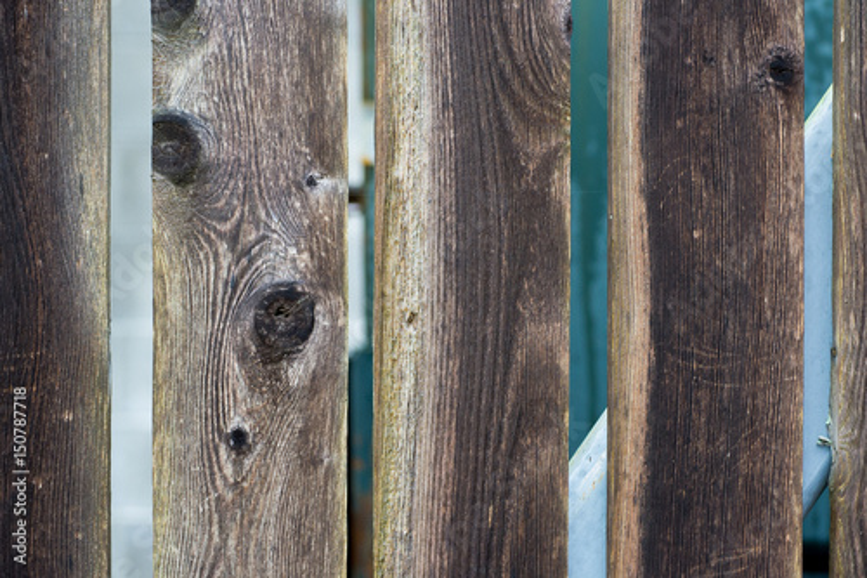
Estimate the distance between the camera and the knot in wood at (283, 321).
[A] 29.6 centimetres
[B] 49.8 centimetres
[B] 49.8 centimetres

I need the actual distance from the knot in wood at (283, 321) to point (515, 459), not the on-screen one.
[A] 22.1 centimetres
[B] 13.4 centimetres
[B] 13.4 centimetres

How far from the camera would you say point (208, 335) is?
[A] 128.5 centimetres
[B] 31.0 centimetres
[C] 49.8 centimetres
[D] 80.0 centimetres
[C] 49.8 centimetres

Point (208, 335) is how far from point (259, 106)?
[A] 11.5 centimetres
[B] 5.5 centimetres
[A] 11.5 centimetres

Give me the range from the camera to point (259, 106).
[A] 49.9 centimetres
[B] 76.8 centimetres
[A] 49.9 centimetres

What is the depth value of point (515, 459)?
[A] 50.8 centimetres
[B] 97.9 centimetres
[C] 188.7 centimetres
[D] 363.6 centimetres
[A] 50.8 centimetres

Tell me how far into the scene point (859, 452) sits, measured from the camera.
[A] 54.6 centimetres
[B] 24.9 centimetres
[A] 54.6 centimetres

